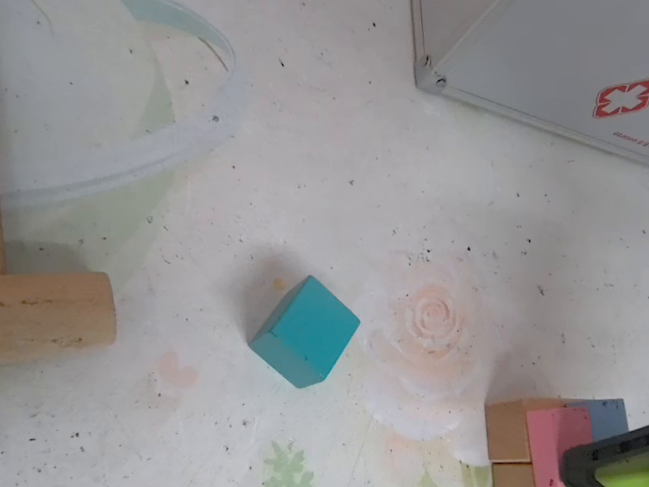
The teal cube @ x=312, y=325 wider than 0.017 metres? (Y/N) Y
To bring the pink brick @ x=560, y=428 to the teal cube @ x=312, y=325, should the robot move it toward the left or the right side of the image? left
To get to the teal cube @ x=312, y=325, does the pink brick @ x=560, y=428 need to travel up or down in the frame? up
